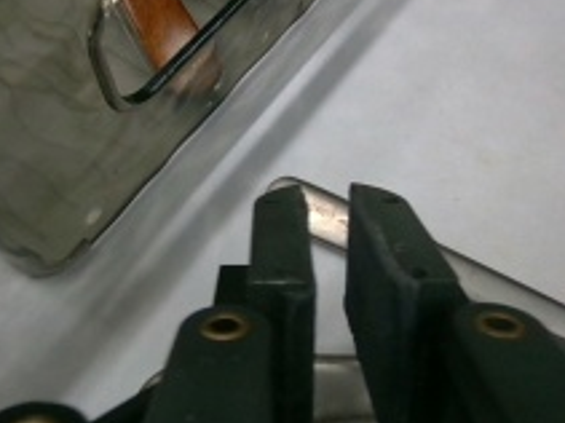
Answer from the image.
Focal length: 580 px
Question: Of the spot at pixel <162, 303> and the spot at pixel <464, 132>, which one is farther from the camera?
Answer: The spot at pixel <464, 132>

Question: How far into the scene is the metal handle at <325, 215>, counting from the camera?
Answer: 14cm

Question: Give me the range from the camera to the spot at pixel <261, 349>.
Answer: 7cm

